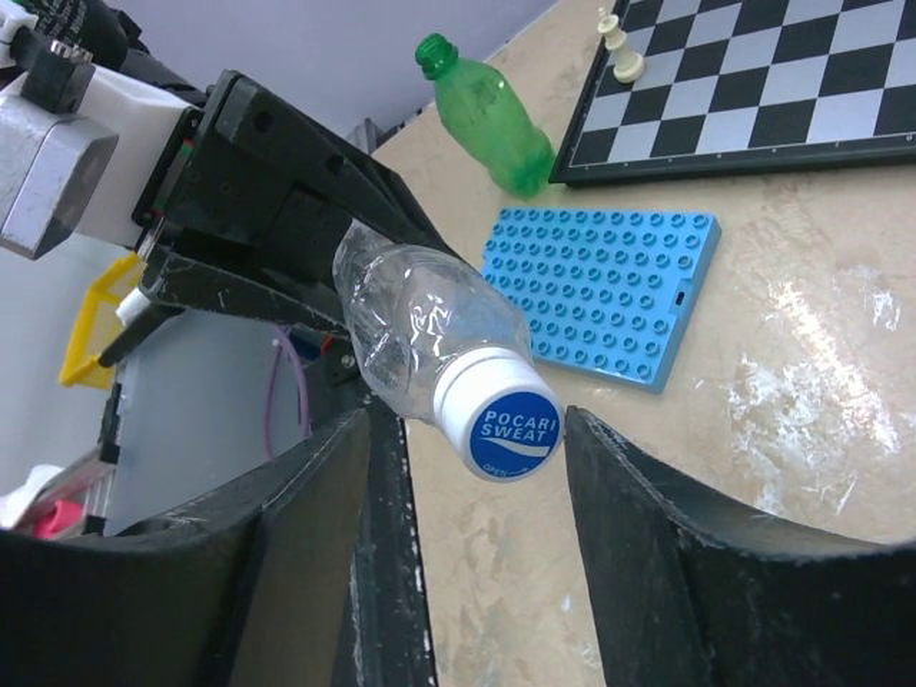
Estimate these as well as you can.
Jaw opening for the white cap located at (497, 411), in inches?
1.1 in.
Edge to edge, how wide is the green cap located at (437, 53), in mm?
25 mm.
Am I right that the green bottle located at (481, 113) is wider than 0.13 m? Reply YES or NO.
NO.
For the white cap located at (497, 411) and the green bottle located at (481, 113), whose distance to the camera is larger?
The green bottle.
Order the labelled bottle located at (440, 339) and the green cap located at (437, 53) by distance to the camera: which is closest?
The labelled bottle.
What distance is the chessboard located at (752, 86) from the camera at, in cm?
39.3 cm.
